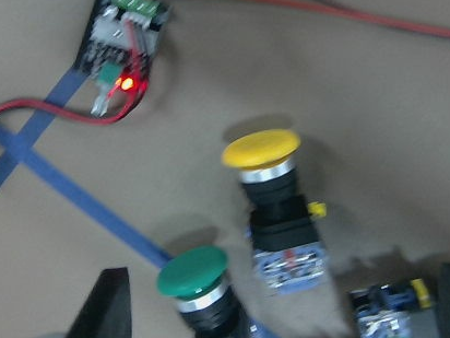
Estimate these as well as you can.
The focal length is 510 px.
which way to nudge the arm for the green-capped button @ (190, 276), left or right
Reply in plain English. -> The green-capped button @ (190, 276) lies to the gripper's left.
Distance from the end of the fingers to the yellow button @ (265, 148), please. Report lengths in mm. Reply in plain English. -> The distance separating the yellow button @ (265, 148) from the fingertips is 83 mm.
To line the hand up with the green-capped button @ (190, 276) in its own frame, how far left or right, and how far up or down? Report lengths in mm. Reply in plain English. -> The in-plane displacement from the gripper axis to the green-capped button @ (190, 276) amounts to 38 mm left and 40 mm down.
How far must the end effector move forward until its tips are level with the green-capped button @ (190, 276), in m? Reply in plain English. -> Along the tool axis, the green-capped button @ (190, 276) sits beyond the tool tip by 0.082 m.
